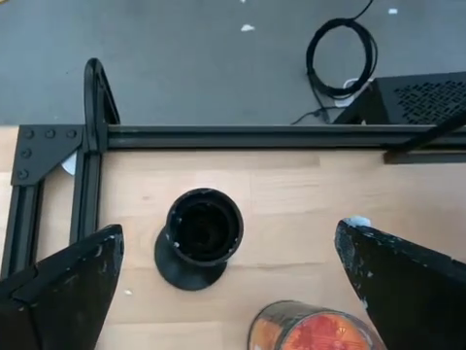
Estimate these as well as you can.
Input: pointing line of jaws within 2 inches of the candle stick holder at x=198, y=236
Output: Yep.
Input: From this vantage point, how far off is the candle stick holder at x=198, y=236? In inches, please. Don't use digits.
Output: Six inches.
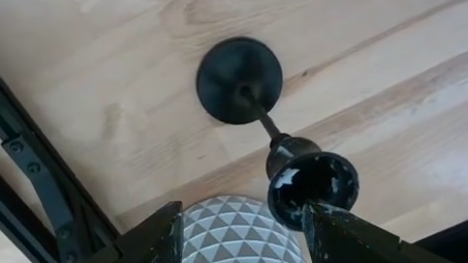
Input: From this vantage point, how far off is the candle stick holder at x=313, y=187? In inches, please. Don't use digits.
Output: Five inches.
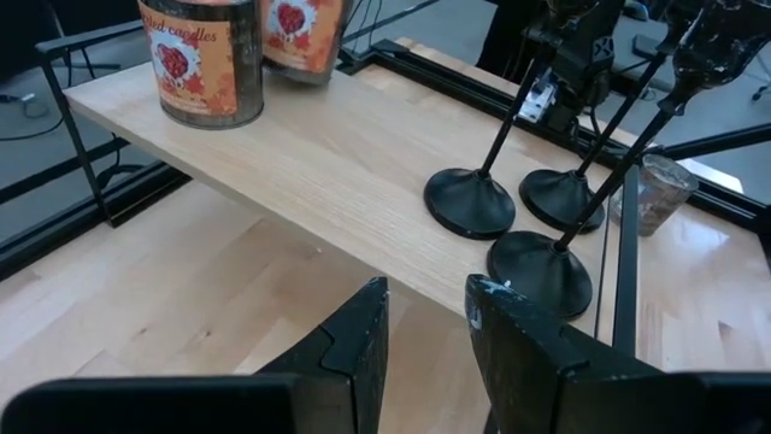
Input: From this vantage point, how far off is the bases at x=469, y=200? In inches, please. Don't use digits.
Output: Eleven inches.
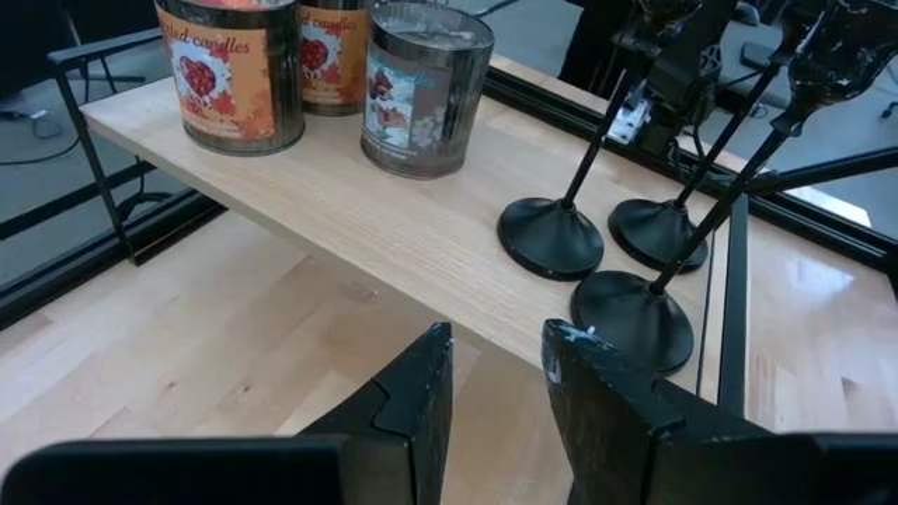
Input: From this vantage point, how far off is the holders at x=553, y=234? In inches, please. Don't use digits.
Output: Eleven inches.
